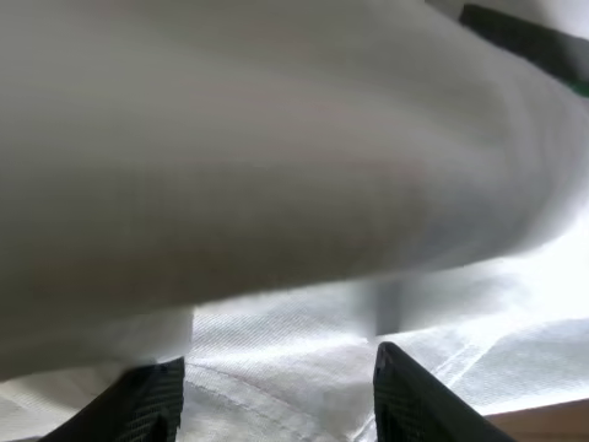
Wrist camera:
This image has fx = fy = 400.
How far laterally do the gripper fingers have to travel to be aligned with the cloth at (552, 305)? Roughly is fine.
right 3 inches
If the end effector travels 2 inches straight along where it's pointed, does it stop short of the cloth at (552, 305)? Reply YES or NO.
NO
